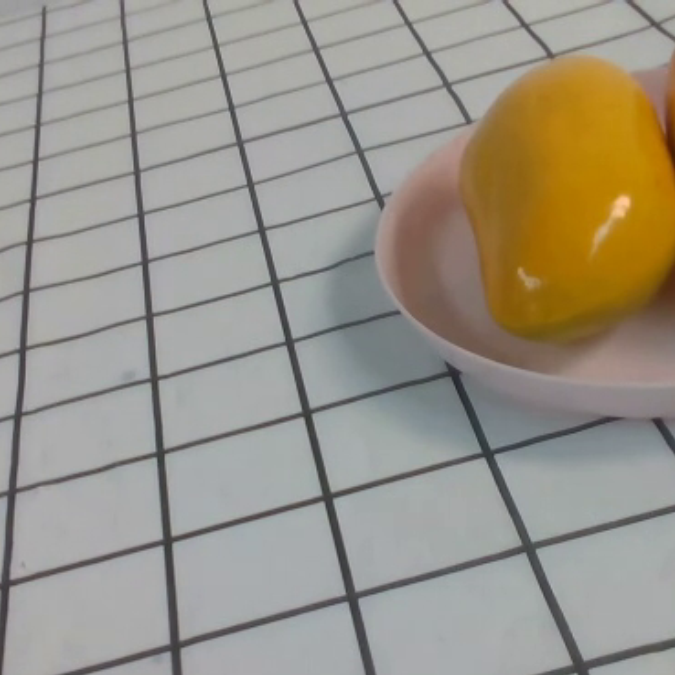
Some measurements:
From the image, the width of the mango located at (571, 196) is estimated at 61 mm.
